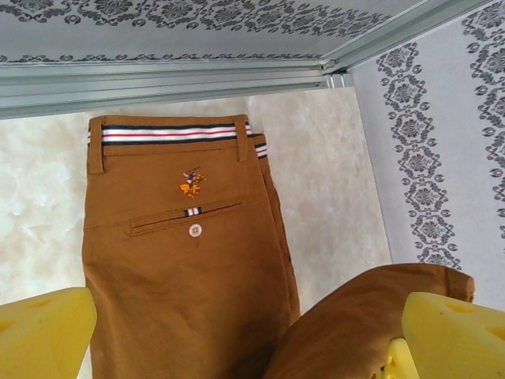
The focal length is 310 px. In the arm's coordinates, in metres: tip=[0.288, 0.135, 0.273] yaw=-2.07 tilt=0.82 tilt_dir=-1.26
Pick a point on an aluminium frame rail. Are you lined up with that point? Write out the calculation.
Aluminium frame rail: at (158, 79)
Where the gripper would land if lowered vertically: (96, 249)
Error right in the image ≈ 0.067 m
Error up in the image ≈ 0.202 m
Image right, in the arm's axes = (cos(yaw), sin(yaw)) = (cos(-2.07), sin(-2.07)) = (-0.479, -0.878)
Image up, in the arm's axes = (-sin(yaw), cos(yaw)) = (0.878, -0.479)
Move = error right * image right + error up * image up = 0.067 * (-0.479, -0.878) + 0.202 * (0.878, -0.479) = (0.145, -0.156) m
New position = tip + move = (0.288, 0.135) + (0.145, -0.156) = (0.433, -0.021) m
Distance to move = sqrt(0.145^2 + (-0.156)^2) = 0.213 m
Lined up (within 0.02 m)? 0.213 >= 0.02, so no
